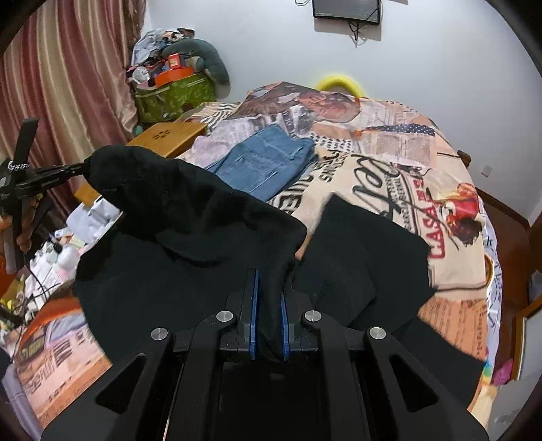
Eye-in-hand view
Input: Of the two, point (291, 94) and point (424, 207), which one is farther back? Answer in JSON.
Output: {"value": "point (291, 94)"}
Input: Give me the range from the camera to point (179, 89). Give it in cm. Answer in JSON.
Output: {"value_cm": 113.9}
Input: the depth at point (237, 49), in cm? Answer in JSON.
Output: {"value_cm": 111.9}
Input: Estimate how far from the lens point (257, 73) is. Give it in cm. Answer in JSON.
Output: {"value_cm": 123.2}
